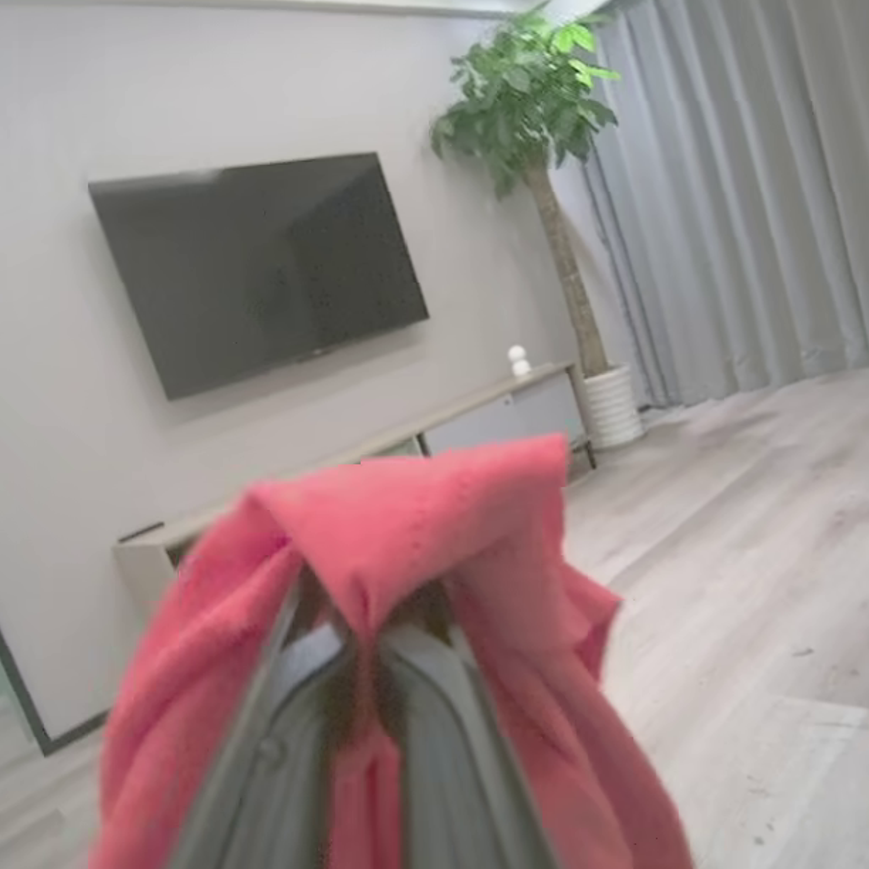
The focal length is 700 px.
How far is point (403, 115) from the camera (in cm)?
298.2
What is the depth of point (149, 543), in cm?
201.5
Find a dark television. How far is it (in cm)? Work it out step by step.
Location: (263, 257)
Edge pixels: (232, 168), (294, 360)
Size in pixels = sqrt((294 - 232)**2 + (360 - 168)**2) = 202 px
Real size ~ 68.6 cm
Distance from the camera = focal length * real size / size in pixels = 700 * 68.6 / 202 = 237.7 cm
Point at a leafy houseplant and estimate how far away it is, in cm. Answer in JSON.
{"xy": [527, 115], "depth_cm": 293.0}
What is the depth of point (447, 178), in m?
3.105
